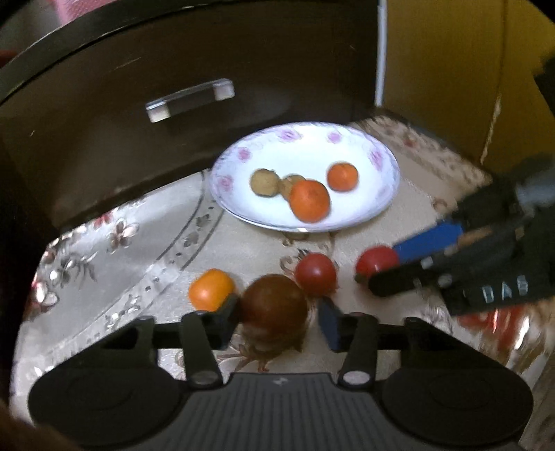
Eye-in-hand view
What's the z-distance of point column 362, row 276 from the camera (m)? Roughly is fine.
Close to 0.17 m.

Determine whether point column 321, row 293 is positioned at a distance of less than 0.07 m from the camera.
No.

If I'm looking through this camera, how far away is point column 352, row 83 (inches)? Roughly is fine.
Depth: 12 in.

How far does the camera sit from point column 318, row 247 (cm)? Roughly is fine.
Looks like 21 cm.

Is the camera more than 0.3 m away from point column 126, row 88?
No.

